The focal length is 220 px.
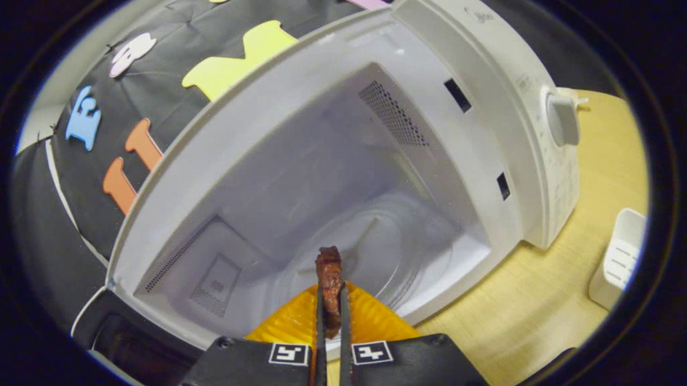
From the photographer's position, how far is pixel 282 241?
40.4 cm

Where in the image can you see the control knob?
(562, 118)

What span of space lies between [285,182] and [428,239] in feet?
0.86

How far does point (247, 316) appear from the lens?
236 mm

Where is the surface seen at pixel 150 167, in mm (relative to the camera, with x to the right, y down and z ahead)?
(-546, -92, 423)

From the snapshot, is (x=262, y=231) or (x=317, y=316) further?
(x=262, y=231)

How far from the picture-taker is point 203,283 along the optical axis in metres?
0.22

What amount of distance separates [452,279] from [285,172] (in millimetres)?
315

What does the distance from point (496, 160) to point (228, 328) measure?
337 mm

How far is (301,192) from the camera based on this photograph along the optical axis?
38.4 centimetres

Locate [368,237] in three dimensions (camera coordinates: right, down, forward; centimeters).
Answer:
(3.7, 7.2, 30.0)

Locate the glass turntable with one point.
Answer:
(381,243)

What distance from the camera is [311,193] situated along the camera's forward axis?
0.39 m

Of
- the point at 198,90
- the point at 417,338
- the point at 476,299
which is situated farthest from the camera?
the point at 198,90

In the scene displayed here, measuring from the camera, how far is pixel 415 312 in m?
0.16

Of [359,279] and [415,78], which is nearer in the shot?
[415,78]

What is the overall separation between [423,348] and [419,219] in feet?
0.71

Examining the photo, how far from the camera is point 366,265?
0.25 meters

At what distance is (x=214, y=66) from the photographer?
16.94 inches
